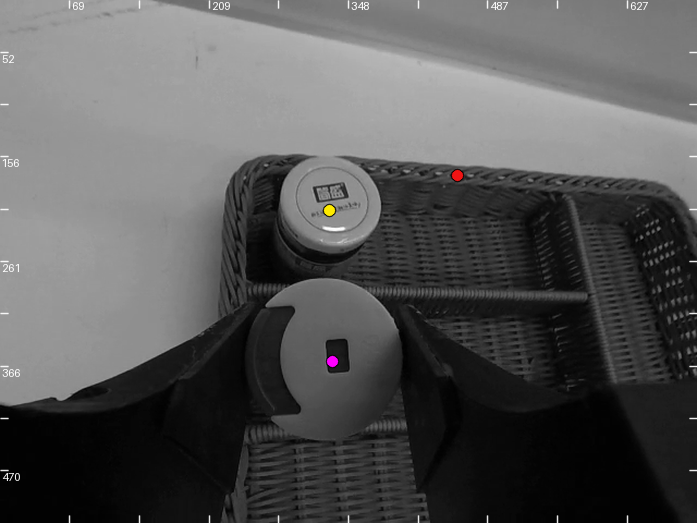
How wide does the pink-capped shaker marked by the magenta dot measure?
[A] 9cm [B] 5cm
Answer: B
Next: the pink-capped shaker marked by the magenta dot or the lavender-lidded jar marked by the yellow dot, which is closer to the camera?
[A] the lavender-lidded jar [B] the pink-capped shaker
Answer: B
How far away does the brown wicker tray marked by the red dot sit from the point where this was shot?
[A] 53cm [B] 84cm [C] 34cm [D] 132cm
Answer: C
